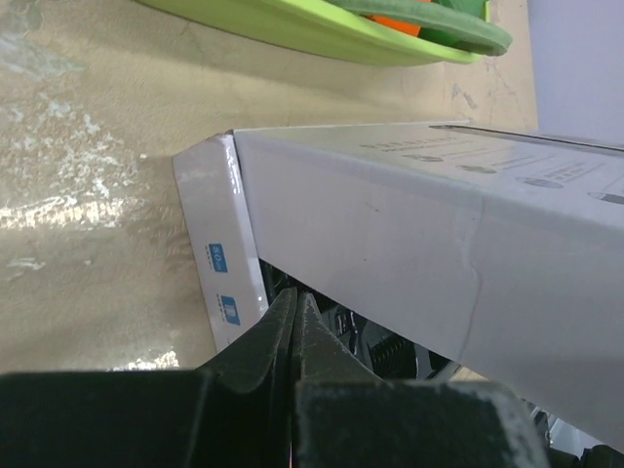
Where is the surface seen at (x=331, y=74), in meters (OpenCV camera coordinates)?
(0.011, -0.133, 0.310)

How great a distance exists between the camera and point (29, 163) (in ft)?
0.555

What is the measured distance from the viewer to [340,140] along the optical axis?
0.165 metres

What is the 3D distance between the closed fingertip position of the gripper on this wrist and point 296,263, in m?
0.020

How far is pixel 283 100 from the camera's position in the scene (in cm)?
27.4

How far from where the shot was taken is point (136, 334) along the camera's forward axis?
19.8cm

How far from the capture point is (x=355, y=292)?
0.470ft

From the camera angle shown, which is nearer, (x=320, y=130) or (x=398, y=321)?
(x=398, y=321)

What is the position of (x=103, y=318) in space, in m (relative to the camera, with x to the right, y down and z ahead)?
(-0.107, 0.040, 0.188)

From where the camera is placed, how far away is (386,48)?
0.840 feet

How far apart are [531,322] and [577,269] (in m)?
0.019

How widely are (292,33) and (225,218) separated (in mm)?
129

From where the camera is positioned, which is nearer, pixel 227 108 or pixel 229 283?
pixel 229 283

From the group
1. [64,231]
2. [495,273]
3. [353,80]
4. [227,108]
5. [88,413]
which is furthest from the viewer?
[353,80]

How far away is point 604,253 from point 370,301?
2.88 inches

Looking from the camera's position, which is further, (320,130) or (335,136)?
(320,130)

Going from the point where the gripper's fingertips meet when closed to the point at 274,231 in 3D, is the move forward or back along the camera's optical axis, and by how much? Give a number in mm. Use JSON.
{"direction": "forward", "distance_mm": 20}

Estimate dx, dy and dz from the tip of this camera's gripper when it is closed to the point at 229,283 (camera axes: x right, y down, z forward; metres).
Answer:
(-0.038, -0.001, 0.048)

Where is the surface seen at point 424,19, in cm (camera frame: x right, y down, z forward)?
(5.9, -12.0, 20.8)

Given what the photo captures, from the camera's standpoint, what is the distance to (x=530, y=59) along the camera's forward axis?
68.0cm

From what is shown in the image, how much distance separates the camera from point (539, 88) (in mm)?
724

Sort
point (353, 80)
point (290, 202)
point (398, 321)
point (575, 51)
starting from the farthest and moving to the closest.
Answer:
point (575, 51) > point (353, 80) > point (290, 202) > point (398, 321)

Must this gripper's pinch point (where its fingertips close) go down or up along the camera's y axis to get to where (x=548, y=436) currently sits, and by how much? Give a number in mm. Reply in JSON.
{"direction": "down", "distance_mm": 322}

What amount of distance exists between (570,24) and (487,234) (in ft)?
2.637

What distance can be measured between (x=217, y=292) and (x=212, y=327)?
0.031 meters

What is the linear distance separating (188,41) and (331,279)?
6.82 inches

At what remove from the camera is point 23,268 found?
0.545ft
